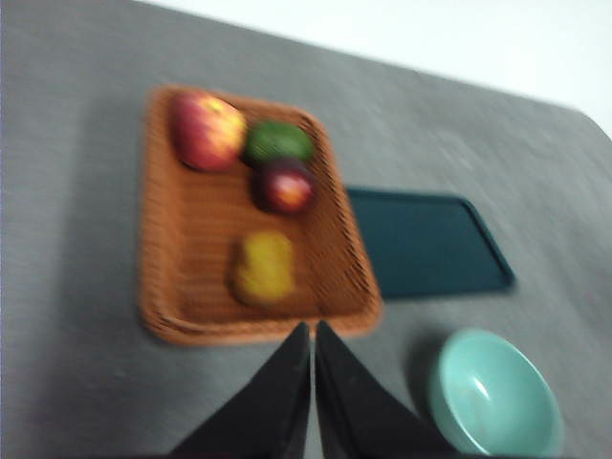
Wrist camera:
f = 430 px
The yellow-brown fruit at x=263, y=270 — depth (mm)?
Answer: 362 mm.
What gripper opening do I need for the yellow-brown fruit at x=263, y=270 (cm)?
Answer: 5.3 cm.
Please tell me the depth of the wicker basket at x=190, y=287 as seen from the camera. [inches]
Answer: 14.9 in.
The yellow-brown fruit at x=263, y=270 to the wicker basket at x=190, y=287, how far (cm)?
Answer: 6.9 cm.
